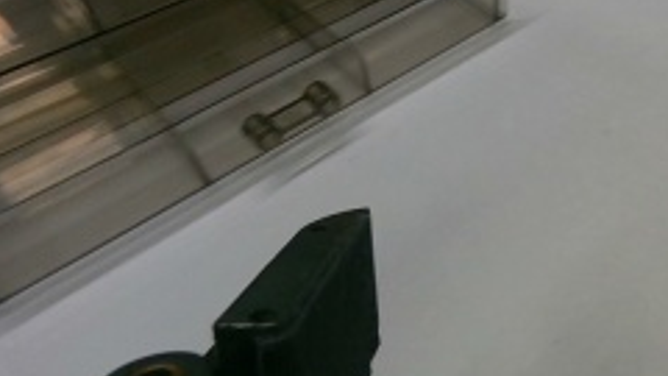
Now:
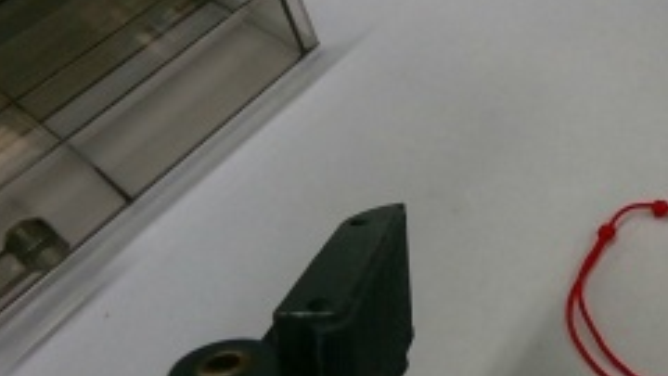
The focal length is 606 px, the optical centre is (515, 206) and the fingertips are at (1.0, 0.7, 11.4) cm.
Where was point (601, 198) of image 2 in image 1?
out of view
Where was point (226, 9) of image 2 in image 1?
out of view
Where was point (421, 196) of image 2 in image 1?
[578, 120]
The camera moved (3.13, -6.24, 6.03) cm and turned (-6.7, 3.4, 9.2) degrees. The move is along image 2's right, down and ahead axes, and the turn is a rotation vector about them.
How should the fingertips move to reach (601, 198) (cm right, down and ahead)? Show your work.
Match in image 1: out of view, so can't triangulate
Depth ≈ 17.5 cm
Right of the camera = (x - centre x) × depth / focal length = (601 - 515) × 17.5 / 606 = 2.5 cm
Down from the camera = (y - centre y) × depth / focal length = (198 - 206) × 17.5 / 606 = -0.2 cm
From the fingertips = (right, down, depth) - fingertips = (2.5, -0.2, 17.5) - (1.0, 0.7, 11.4) = (1.5, -0.9, 6.1) cm
Would closing now pinch that exact spot? no
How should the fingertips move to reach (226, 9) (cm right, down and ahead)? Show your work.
Match in image 1: out of view, so can't triangulate
Depth ≈ 21.9 cm
Right of the camera = (x - centre x) × depth / focal length = (226 - 515) × 21.9 / 606 = -10.4 cm
Down from the camera = (y - centre y) × depth / focal length = (9 - 206) × 21.9 / 606 = -7.1 cm
From the fingertips = (right, down, depth) - fingertips = (-10.4, -7.1, 21.9) - (1.0, 0.7, 11.4) = (-11.4, -7.8, 10.5) cm
Would closing now pinch that exact spot? no
